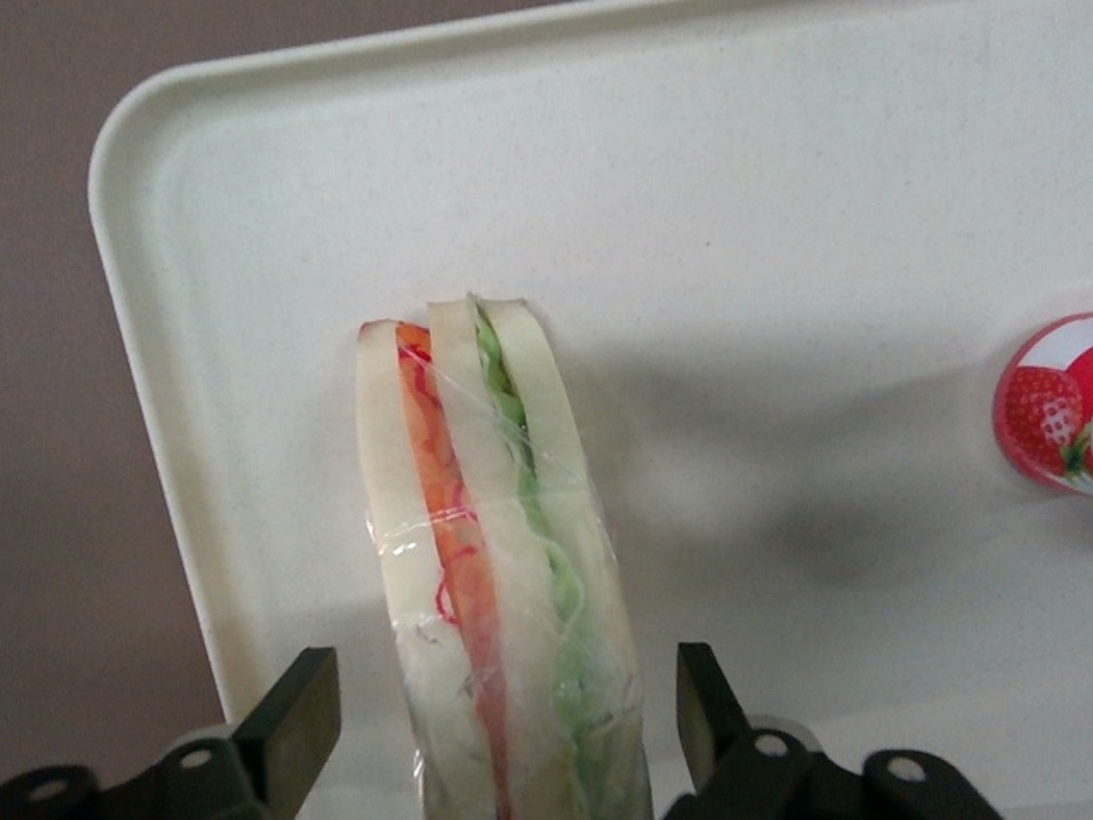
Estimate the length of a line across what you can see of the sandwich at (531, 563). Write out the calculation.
Real size ≈ 4.6 cm
Edges: (385, 591), (611, 548)
Size in pixels = √((611 - 385)² + (591 - 548)²) = 230 px
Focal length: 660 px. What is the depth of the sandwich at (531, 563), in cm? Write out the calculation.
Depth = focal length × real size / size in pixels = 660 × 4.6 / 230 = 13.2 cm
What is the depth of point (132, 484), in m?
0.195
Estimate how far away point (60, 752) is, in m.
0.213
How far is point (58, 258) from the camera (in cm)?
18.2
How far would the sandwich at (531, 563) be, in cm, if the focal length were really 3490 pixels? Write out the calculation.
Depth = focal length × real size / size in pixels = 3490 × 4.6 / 230 = 69.8 cm
